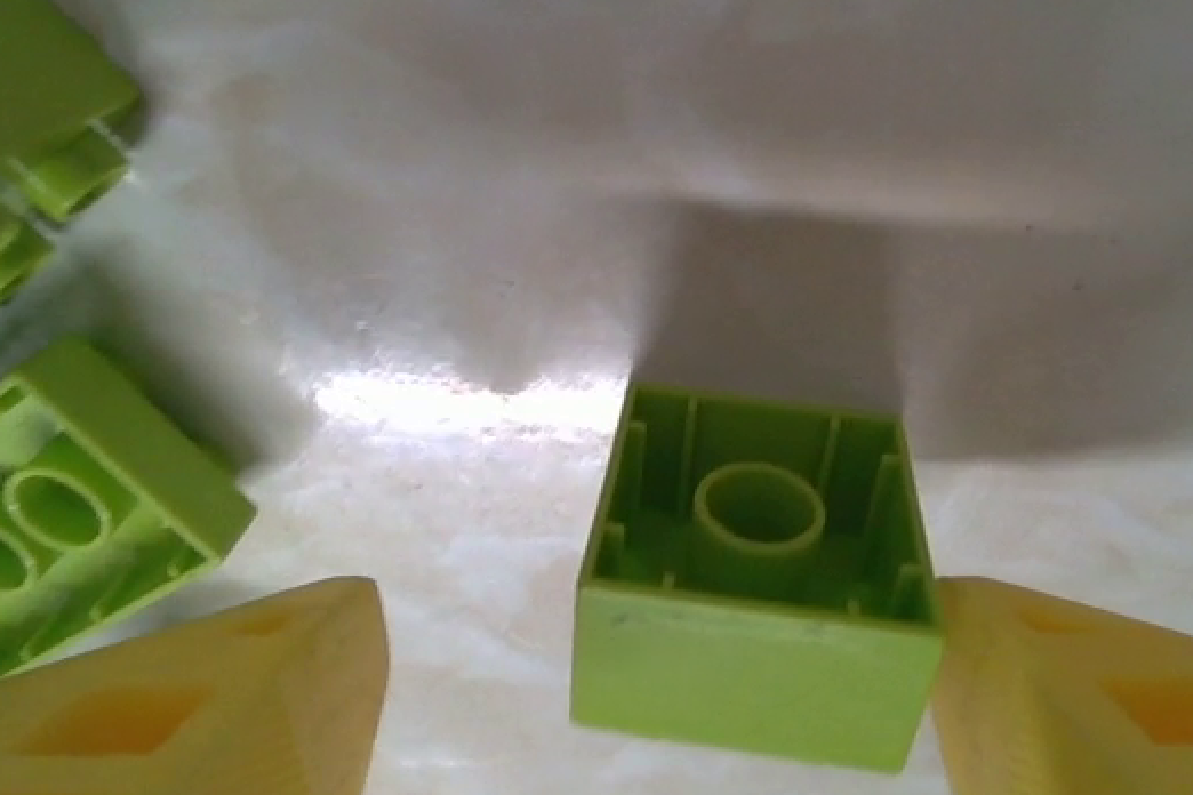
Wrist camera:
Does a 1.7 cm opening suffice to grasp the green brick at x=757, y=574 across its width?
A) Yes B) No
B)
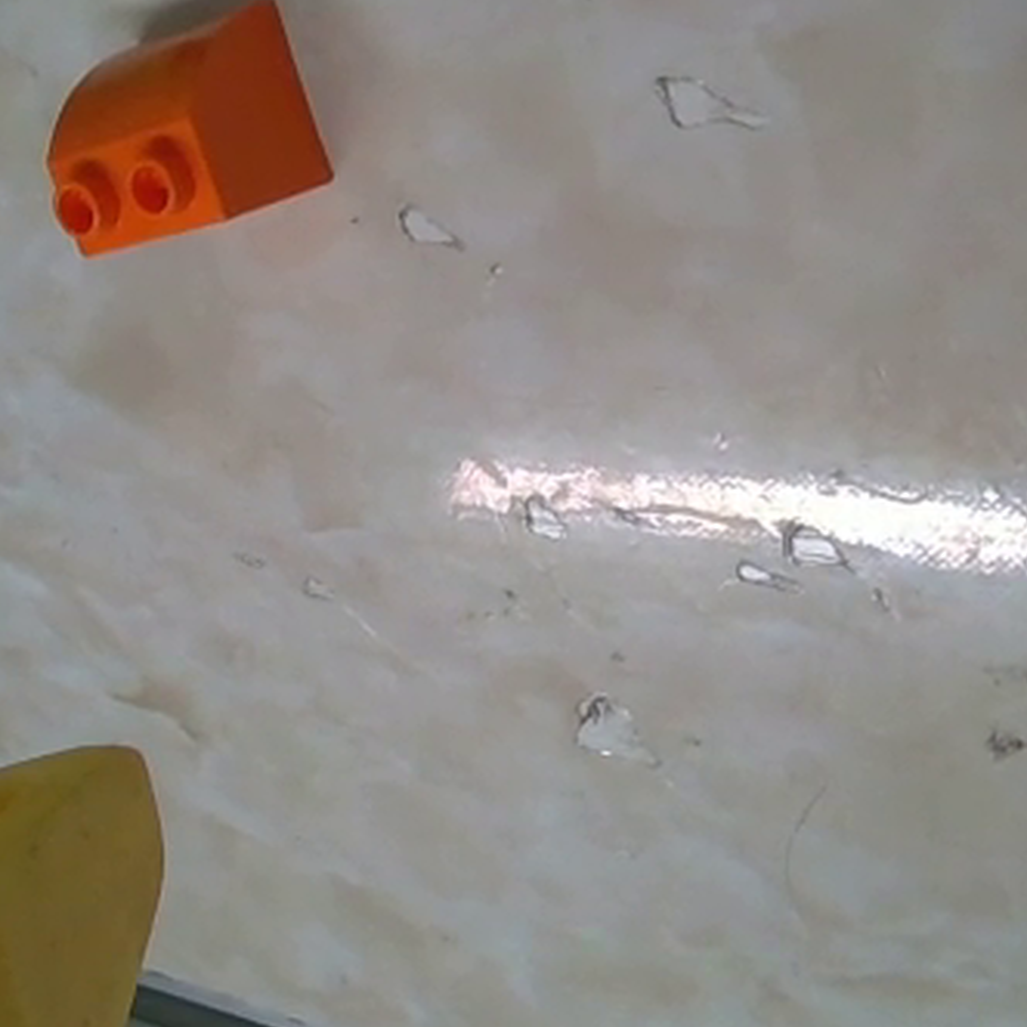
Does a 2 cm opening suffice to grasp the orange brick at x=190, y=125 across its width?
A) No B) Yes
A)
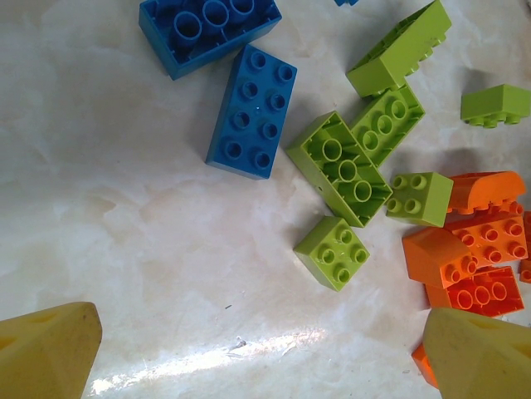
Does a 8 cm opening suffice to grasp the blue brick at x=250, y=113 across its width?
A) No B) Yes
B)
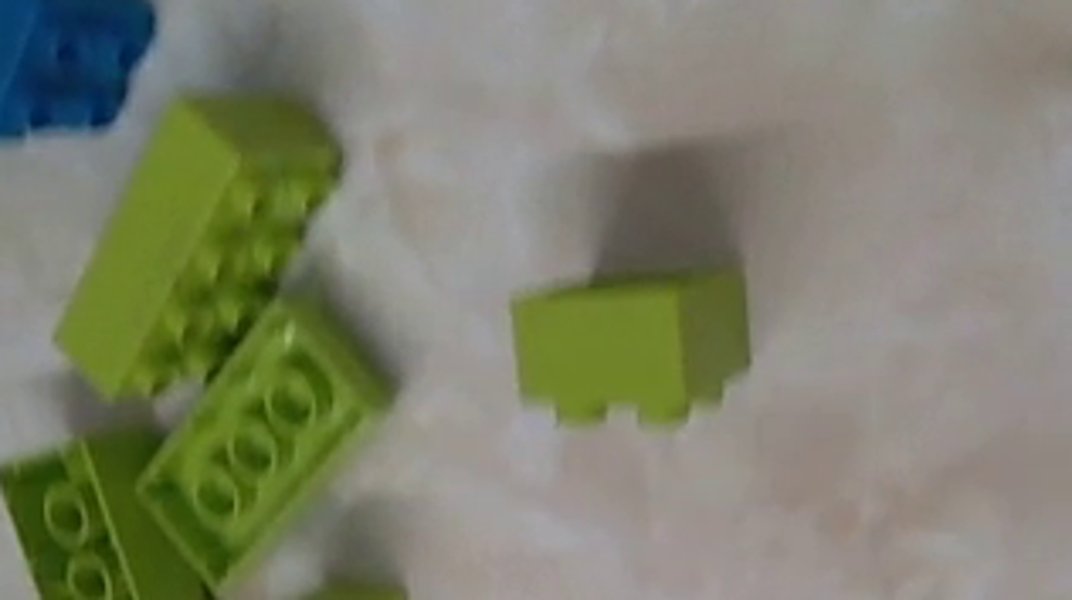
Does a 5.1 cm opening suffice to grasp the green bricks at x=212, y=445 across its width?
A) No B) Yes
B)
